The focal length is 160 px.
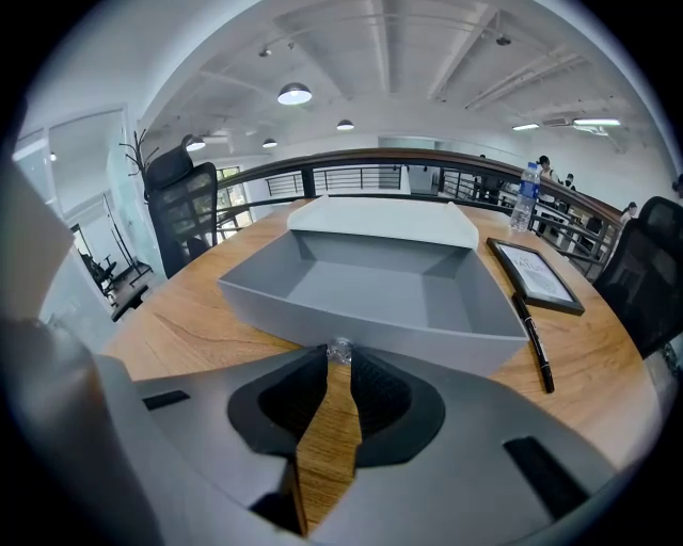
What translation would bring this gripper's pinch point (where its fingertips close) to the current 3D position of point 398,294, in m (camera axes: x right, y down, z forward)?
(0.077, -0.022, 0.084)

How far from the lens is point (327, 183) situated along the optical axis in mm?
6007

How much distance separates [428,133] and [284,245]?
6.447 meters

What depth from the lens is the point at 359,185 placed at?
5.760 m

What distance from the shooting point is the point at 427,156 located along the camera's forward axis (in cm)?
60.5

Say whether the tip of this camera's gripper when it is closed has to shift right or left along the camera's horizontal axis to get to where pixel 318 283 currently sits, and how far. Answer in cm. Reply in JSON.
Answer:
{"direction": "left", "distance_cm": 2.4}

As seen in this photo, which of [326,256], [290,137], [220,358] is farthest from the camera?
[290,137]

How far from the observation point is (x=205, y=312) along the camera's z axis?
0.182m

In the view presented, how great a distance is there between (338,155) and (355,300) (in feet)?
2.654

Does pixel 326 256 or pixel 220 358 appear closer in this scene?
pixel 220 358

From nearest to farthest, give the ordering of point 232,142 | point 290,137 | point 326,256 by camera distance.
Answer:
point 326,256, point 232,142, point 290,137

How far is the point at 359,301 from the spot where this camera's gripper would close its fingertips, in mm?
84

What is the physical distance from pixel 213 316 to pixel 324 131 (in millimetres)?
6735

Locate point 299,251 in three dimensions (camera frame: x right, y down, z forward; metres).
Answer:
(-0.068, -0.029, 0.252)

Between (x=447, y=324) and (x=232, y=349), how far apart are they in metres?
0.229

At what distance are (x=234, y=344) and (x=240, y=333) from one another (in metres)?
0.016

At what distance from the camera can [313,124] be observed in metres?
4.470

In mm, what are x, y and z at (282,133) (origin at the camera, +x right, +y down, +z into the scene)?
(-2270, -5207, 4876)

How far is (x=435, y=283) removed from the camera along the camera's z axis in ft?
0.655

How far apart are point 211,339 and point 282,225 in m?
0.364

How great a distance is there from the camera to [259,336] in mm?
155

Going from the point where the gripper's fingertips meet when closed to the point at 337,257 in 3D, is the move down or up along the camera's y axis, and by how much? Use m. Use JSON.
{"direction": "up", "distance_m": 0.071}

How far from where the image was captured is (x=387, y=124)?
13.306 ft

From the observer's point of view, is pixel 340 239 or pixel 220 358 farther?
pixel 340 239

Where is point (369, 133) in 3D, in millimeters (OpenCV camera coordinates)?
(966, -4651, 4506)

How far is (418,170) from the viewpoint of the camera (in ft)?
16.711

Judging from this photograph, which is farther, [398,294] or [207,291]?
[207,291]
